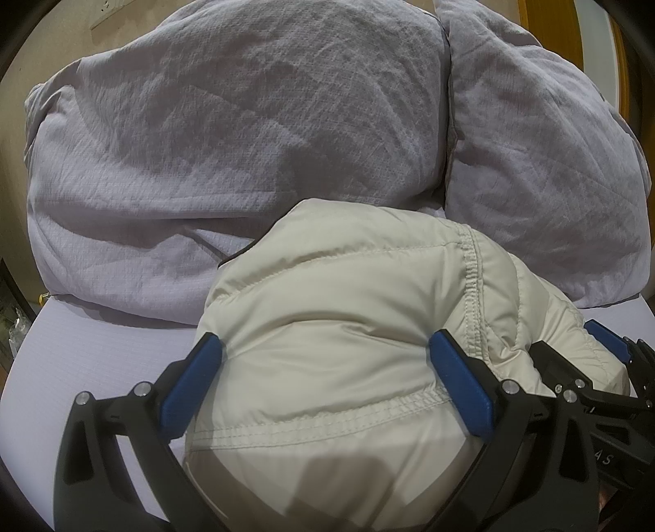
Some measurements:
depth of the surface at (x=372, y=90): 15.1 cm
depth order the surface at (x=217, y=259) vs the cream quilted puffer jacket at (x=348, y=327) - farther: The surface at (x=217, y=259)
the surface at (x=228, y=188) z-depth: 17.6 cm
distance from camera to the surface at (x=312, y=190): 18.3 cm
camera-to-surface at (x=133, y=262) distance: 19.2 cm
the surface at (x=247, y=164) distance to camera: 16.9 cm
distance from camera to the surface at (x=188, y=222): 18.6 cm
